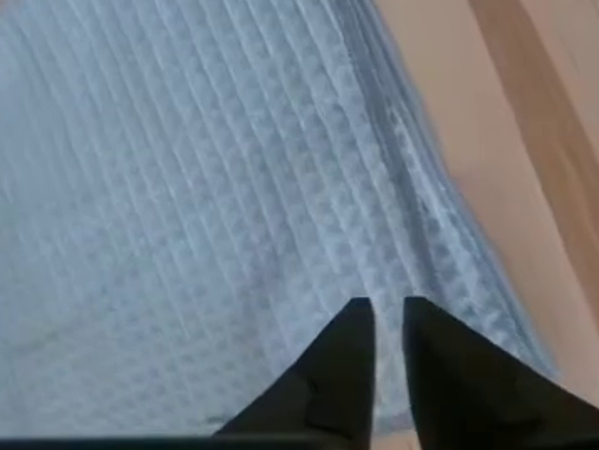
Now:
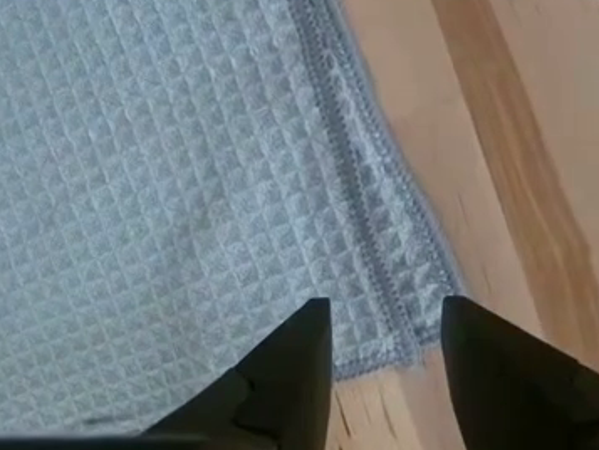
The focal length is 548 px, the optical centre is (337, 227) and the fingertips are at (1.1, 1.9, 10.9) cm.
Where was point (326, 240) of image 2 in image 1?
[395, 291]
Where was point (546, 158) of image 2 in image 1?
out of view
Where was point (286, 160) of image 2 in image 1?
[354, 214]
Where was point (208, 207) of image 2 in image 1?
[281, 260]
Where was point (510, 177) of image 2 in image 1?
[577, 227]
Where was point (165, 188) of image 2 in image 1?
[240, 243]
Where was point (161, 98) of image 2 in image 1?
[237, 157]
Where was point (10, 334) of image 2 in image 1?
[99, 380]
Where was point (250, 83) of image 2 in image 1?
[320, 141]
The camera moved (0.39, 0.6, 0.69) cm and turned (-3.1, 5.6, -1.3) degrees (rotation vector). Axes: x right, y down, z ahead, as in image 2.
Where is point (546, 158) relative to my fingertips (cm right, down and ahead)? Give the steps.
Match in image 1: out of view, so can't triangulate
Estimated depth ≈ 14.2 cm
Right of the camera = (x − centre x) × depth / focal length = (546 − 337) × 14.2 / 548 = 5.4 cm
Down from the camera = (y − centre y) × depth / focal length = (158 − 227) × 14.2 / 548 = -1.8 cm
Offset = (right, down, depth) − fingertips = (5.4, -1.8, 14.2) − (1.1, 1.9, 10.9) = (4.3, -3.7, 3.3) cm
If I closed now, would that point be between the fingertips? no
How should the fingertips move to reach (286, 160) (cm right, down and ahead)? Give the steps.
Match in image 1: (354, 214)
Lens distortion: small
Corrected for the turn = (354, 214) rotated by (3.1, -5.6, 1.3) degrees = (301, 184)
Parallax in y = 184 − 160 = 24 px
Pixels from centre = 184 − 227 = -43 px
Depth = (focal length × move down − pixels from centre × move ahead) / parallax = (548 × 0.6 − (-43) × 0.69) / 24 = (328.8 − (-29.67)) / 24 = 358.47 / 24 = 14.9 cm
Right of the camera = (x − centre x) × depth / focal length = (286 − 337) × 14.9 / 548 = -1.4 cm
Down from the camera = (y − centre y) × depth / focal length = (160 − 227) × 14.9 / 548 = -1.8 cm
Offset = (right, down, depth) − fingertips = (-1.4, -1.8, 14.9) − (1.1, 1.9, 10.9) = (-2.5, -3.7, 4.0) cm
If I closed now, would that point be between the fingertips? no
